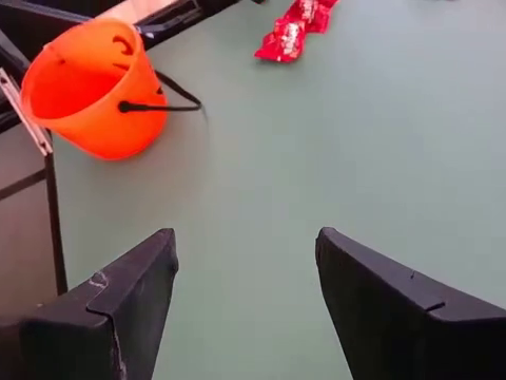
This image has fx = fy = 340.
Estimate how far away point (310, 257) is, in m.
0.39
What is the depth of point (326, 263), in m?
0.10
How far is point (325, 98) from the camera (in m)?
0.47
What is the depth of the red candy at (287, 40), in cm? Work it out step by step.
Actual span ≈ 5.7 cm
Edge pixels: (265, 36), (303, 44)
Span in pixels = √((303 - 265)² + (44 - 36)²) = 39 px
Depth = focal length · actual span / span in pixels = 340 · 5.7 / 39 = 49.7 cm
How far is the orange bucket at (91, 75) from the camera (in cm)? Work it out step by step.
Actual span ≈ 19.7 cm
Edge pixels: (65, 33), (117, 158)
Span in pixels = √((117 - 65)² + (158 - 33)²) = 135 px
Depth = focal length · actual span / span in pixels = 340 · 19.7 / 135 = 49.6 cm
